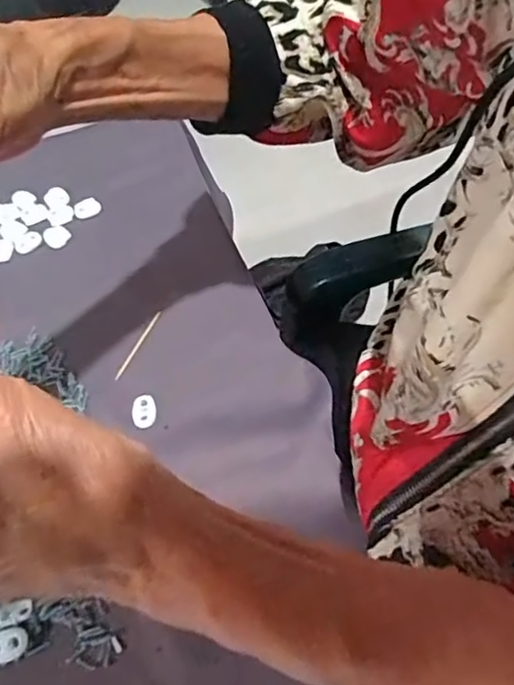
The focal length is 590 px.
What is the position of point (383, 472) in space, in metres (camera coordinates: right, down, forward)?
(0.069, 0.068, 0.337)

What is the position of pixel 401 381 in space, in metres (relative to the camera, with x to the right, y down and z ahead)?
(0.071, 0.017, 0.301)

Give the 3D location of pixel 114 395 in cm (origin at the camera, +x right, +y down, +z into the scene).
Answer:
(-10.0, 3.5, 41.8)

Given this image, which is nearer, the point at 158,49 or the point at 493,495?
the point at 158,49

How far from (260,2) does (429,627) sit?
0.294 m

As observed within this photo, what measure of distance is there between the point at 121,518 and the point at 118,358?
0.282m

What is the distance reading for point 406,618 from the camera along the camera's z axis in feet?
0.710

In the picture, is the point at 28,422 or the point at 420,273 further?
the point at 420,273

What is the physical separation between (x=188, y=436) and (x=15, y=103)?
260mm

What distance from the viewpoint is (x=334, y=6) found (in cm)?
30.2

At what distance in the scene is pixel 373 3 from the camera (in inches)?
11.44

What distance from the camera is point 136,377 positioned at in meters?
0.426

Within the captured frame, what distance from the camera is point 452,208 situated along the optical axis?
1.050 ft

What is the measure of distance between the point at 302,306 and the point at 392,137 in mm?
175

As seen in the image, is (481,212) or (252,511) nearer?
(481,212)

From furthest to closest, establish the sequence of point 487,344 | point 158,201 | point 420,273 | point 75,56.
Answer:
point 158,201 > point 420,273 > point 487,344 > point 75,56

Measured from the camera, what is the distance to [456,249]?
0.319m

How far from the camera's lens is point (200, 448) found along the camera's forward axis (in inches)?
15.76

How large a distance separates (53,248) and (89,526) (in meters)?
0.375

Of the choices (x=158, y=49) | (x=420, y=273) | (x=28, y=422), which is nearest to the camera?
(x=28, y=422)

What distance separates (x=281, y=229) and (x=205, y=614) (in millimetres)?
908

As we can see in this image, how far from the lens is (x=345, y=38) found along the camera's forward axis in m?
0.310

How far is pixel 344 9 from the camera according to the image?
0.978 ft
